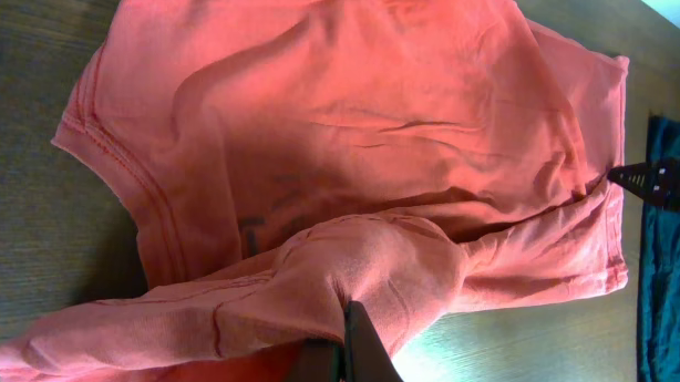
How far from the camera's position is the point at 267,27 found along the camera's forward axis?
0.803 ft

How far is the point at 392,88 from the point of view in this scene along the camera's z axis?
304mm

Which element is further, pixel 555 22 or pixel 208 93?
pixel 555 22

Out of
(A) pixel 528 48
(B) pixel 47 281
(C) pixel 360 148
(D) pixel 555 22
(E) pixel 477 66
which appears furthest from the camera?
(D) pixel 555 22

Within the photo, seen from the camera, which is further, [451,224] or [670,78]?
[670,78]

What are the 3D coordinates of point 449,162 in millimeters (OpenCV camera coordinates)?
(103, -27, 339)

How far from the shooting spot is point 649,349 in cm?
57.3

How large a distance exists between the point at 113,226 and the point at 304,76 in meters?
0.156

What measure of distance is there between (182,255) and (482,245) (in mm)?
263

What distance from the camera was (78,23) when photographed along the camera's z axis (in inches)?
7.77

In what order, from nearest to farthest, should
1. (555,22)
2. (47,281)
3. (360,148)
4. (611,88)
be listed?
(47,281), (360,148), (555,22), (611,88)

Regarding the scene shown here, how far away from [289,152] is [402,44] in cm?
13.6

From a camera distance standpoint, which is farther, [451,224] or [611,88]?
[611,88]

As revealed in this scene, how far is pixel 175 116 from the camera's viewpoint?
21.8 cm

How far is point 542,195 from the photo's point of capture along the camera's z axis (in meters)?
0.406

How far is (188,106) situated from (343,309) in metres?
0.181

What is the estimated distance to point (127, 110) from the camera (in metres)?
0.206

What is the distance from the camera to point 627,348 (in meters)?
0.553

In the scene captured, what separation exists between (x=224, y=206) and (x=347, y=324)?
173mm

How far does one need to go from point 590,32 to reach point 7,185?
0.630 m

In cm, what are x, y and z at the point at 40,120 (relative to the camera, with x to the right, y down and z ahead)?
(-15.7, -3.7, 18.9)

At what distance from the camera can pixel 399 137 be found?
310mm

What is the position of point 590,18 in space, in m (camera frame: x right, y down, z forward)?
(0.343, -0.236, 0.482)
